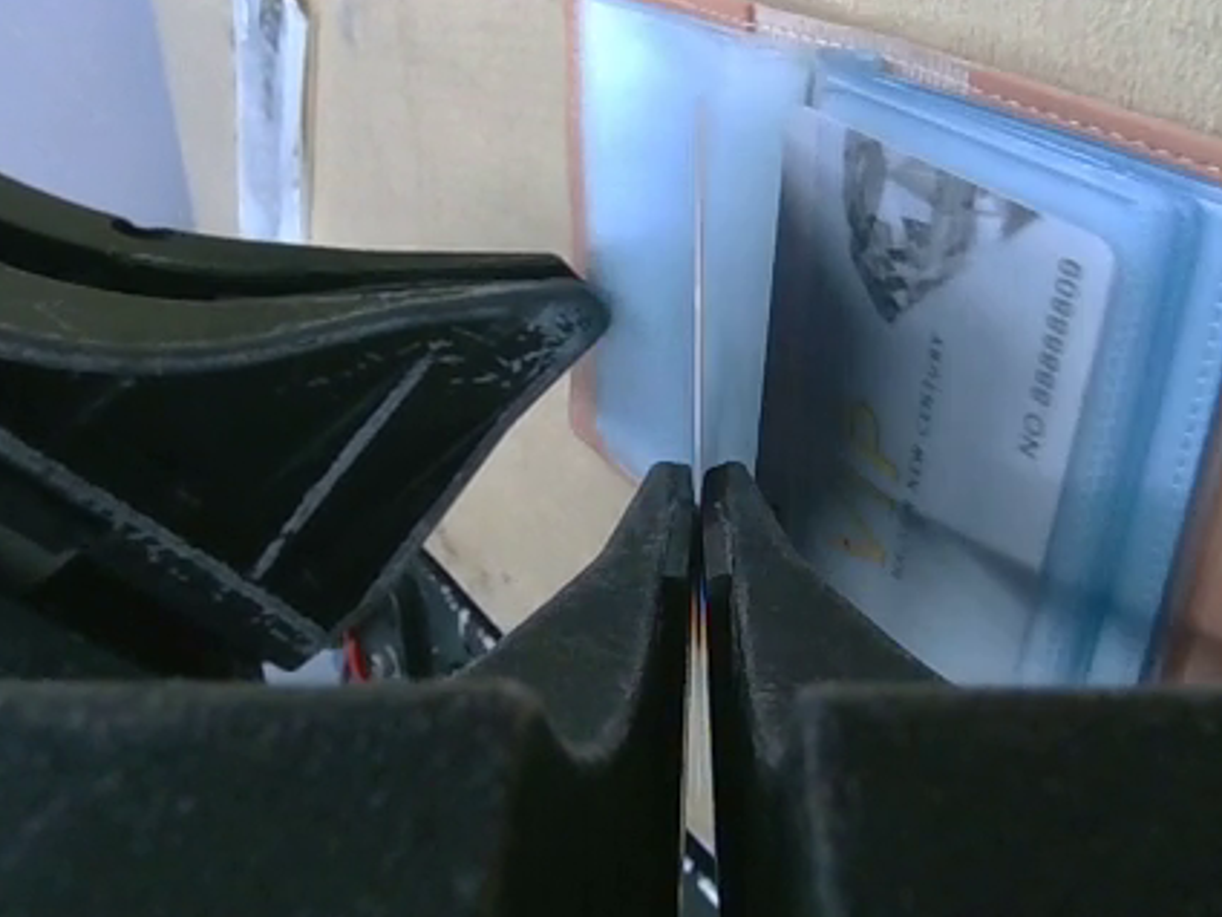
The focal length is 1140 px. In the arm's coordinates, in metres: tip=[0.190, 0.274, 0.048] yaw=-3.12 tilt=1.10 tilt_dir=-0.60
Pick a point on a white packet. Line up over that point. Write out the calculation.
White packet: pixel (263, 61)
Spot straight below the gripper: (853, 441)
Offset right in the picture ~ -0.327 m
Offset up in the picture ~ 0.032 m
Picture right, in the arm's axes = (cos(yaw), sin(yaw)) = (cos(-3.12), sin(-3.12)) = (-1.000, -0.022)
Picture up, in the arm's axes = (-sin(yaw), cos(yaw)) = (0.022, -1.000)
Move = offset right * picture right + offset up * picture up = -0.327 * (-1.000, -0.022) + 0.032 * (0.022, -1.000) = (0.328, -0.025) m
Goal = tip + move = (0.190, 0.274) + (0.328, -0.025) = (0.518, 0.249) m
Distance to move = sqrt(0.328**2 + (-0.025)**2) = 0.329 m
Lined up to begin with (within 0.02 m)? 0.329 >= 0.02, so no
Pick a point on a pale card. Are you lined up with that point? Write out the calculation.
Pale card: pixel (949, 379)
Spot straight below the gripper: (853, 441)
Offset right in the picture ~ 0.018 m
Offset up in the picture ~ 0.016 m
Picture right, in the arm's axes = (cos(yaw), sin(yaw)) = (cos(-3.12), sin(-3.12)) = (-1.000, -0.022)
Picture up, in the arm's axes = (-sin(yaw), cos(yaw)) = (0.022, -1.000)
Move = offset right * picture right + offset up * picture up = 0.018 * (-1.000, -0.022) + 0.016 * (0.022, -1.000) = (-0.018, -0.016) m
Goal = tip + move = (0.190, 0.274) + (-0.018, -0.016) = (0.172, 0.258) m
Distance to move = sqrt((-0.018)**2 + (-0.016)**2) = 0.024 m
Lined up (within 0.02 m)? 0.024 >= 0.02, so no
